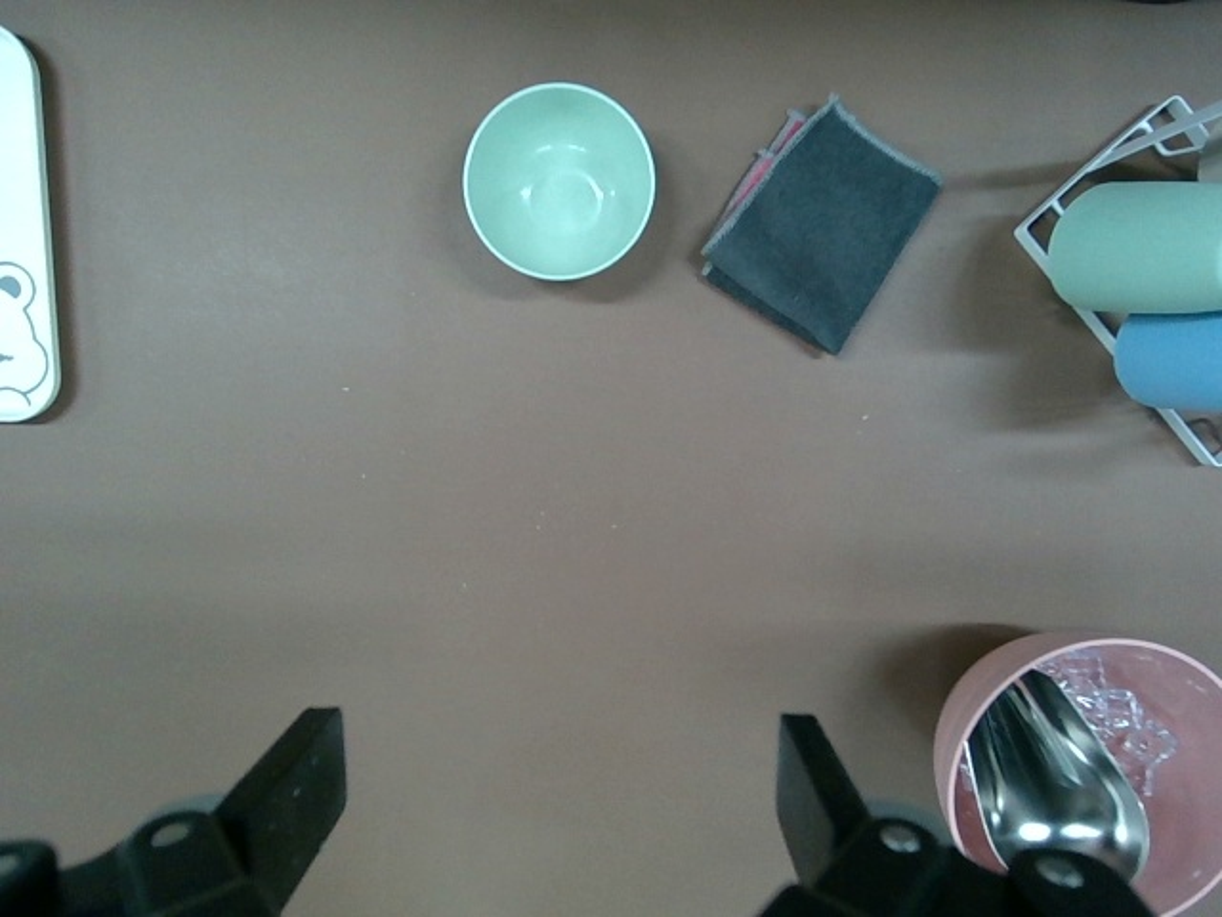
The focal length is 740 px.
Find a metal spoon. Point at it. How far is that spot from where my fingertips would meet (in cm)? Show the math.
Where the fingertips would meet: pixel (567, 730), depth ≈ 16.4 cm
Metal spoon: pixel (1054, 788), depth ≈ 48.9 cm
Ahead = object depth - fingertip depth = 48.9 - 16.4 = 32.5 cm
Right of the fingertips ≈ 30.4 cm
Down from the fingertips ≈ 15.9 cm
Straight-line distance = sqrt(ahead^2 + right^2 + down^2) = sqrt(32.5^2 + 30.4^2 + 15.9^2) = 47.3 cm
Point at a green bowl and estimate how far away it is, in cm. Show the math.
Position in the image: (558, 172)
Opposite edges: (559, 83), (559, 279)
Size in the image = 279 - 83 = 196 px
Physical size ≈ 12.1 cm
Distance from the camera = focal length * physical size / size in the image = 740 * 12.1 / 196 = 45.7 cm
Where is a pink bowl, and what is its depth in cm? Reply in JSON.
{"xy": [1173, 686], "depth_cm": 49.9}
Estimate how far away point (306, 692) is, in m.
0.555
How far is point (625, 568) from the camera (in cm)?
54.4
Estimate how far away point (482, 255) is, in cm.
51.9
